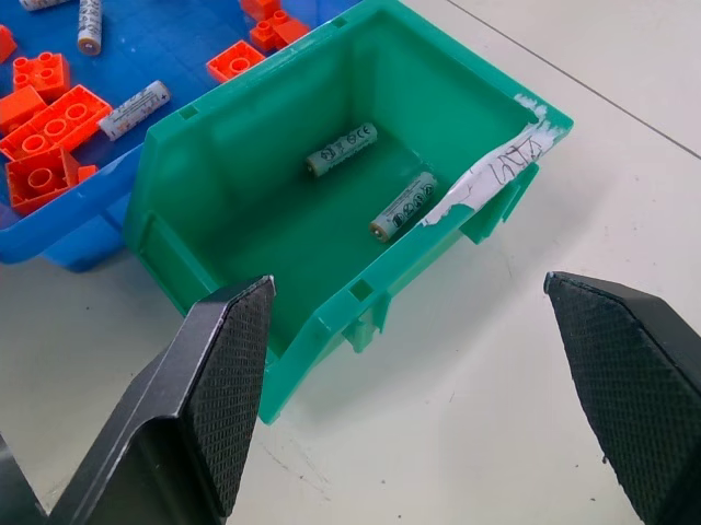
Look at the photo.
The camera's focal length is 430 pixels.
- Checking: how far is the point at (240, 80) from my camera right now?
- 7.9 inches
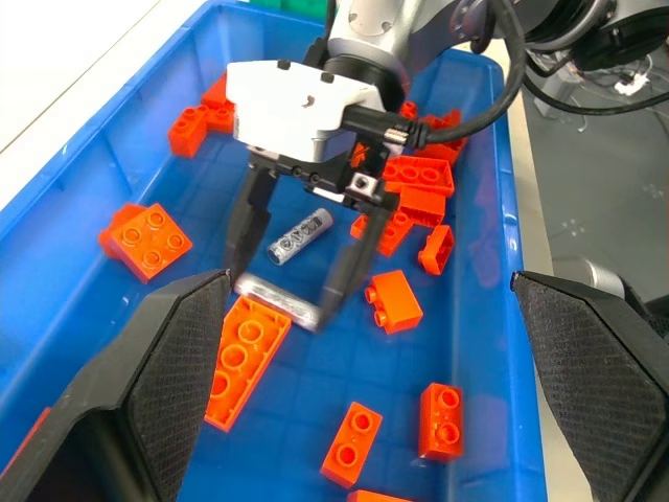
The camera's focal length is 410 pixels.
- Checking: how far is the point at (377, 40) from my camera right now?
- 7.2 inches
